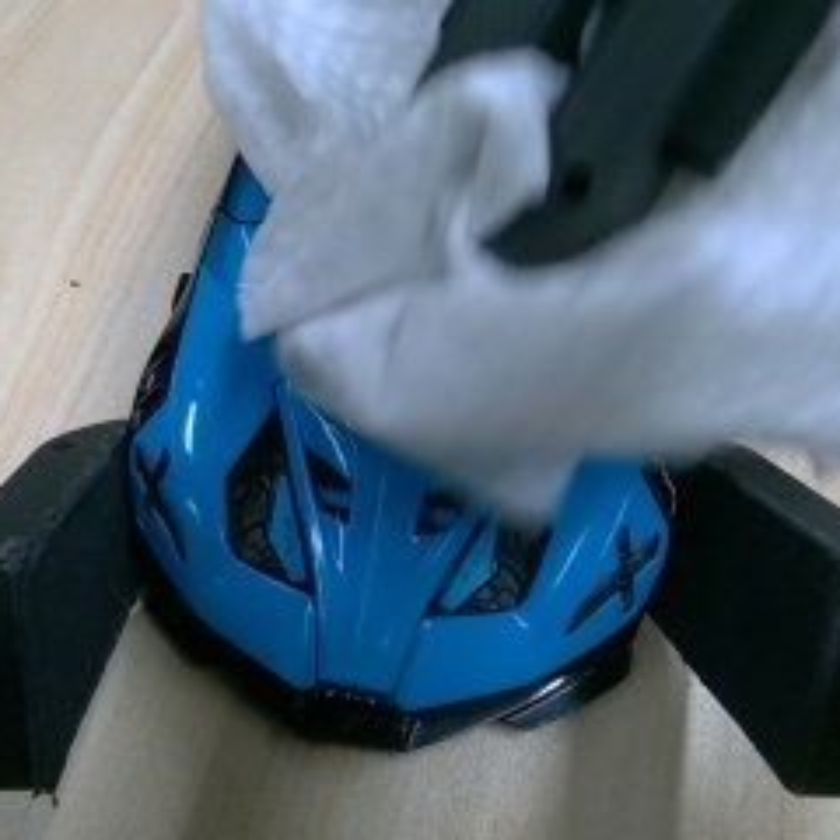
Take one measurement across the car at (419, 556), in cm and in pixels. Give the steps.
Physical size: about 6.9 cm
Edge pixels: (153, 359), (603, 692)
Size in pixels = sqrt((603 - 153)^2 + (692 - 359)^2) = 560 px
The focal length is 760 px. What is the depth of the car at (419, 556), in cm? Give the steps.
Distance from the camera = focal length * physical size / size in pixels = 760 * 6.9 / 560 = 9.4 cm
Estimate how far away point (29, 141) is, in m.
0.150
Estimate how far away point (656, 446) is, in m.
0.067
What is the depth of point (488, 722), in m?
0.099
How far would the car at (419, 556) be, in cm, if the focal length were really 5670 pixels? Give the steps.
Distance from the camera = focal length * physical size / size in pixels = 5670 * 6.9 / 560 = 69.9 cm
